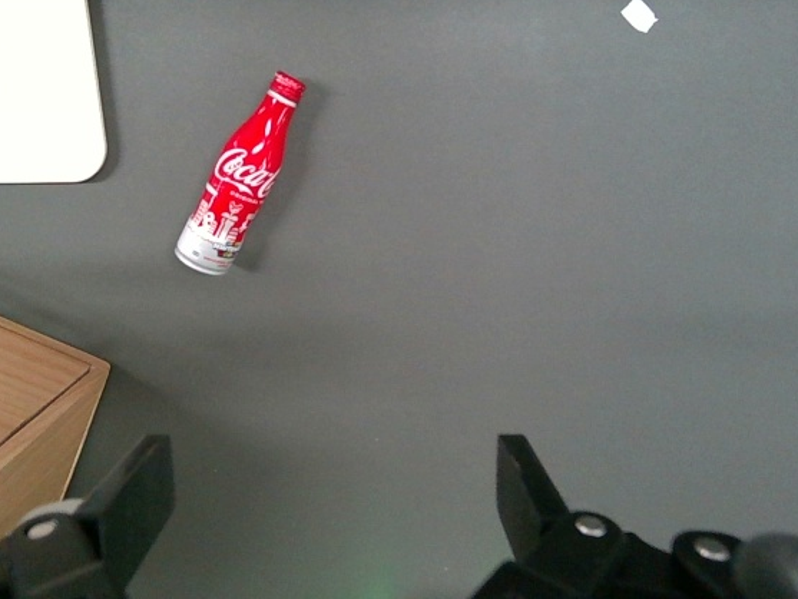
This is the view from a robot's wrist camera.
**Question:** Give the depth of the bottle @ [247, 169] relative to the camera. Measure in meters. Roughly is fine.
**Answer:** 0.46 meters.

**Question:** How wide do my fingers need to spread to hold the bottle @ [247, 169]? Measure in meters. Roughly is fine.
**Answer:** 0.05 meters.

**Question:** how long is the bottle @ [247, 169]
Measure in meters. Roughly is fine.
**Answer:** 0.18 meters.

